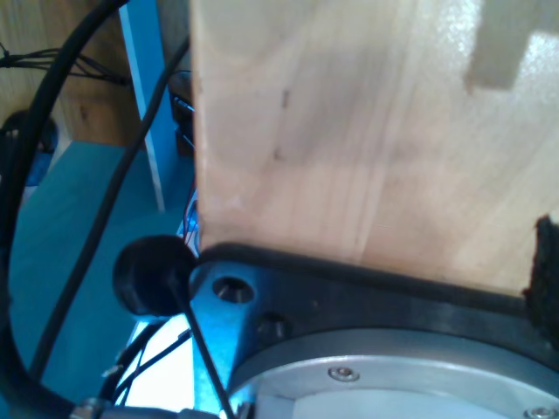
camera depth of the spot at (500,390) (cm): 14
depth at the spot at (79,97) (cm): 137
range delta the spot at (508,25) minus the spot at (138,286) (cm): -6
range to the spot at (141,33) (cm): 108
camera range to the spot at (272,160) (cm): 12
